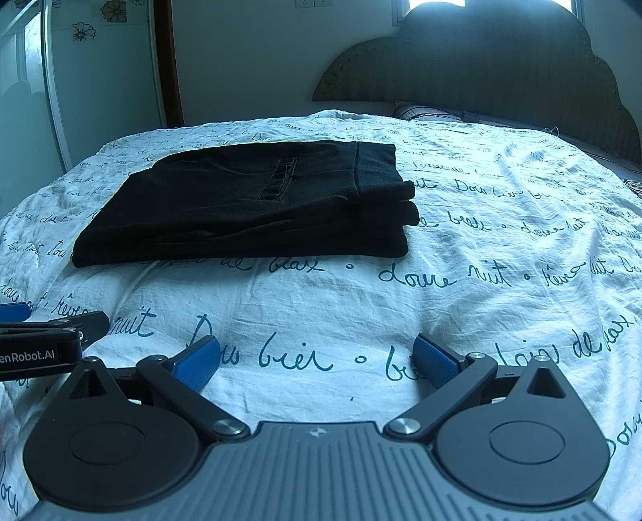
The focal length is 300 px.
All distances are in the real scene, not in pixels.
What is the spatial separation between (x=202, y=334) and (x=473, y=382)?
0.130m

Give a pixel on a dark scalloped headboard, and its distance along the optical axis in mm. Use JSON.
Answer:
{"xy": [481, 72], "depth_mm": 964}

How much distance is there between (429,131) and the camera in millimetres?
479

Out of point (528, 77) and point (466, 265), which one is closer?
point (466, 265)

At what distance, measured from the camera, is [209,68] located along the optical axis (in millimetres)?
1183

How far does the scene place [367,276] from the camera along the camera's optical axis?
0.172 metres

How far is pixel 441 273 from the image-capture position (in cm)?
17.4

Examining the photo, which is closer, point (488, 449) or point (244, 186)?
point (488, 449)

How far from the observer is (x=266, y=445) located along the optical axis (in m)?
0.051

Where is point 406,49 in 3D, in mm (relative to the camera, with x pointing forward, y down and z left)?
(997, -958, -392)

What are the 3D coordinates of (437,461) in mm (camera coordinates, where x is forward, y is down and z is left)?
(45, 36, -23)

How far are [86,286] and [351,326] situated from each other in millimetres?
187

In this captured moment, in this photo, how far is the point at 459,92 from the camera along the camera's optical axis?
1052mm

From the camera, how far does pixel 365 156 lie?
258mm

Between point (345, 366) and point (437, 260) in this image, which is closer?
point (345, 366)

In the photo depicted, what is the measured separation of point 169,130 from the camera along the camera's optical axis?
0.635 m

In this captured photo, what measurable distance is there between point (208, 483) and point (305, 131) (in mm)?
521

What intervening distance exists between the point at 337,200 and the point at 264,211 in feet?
0.158
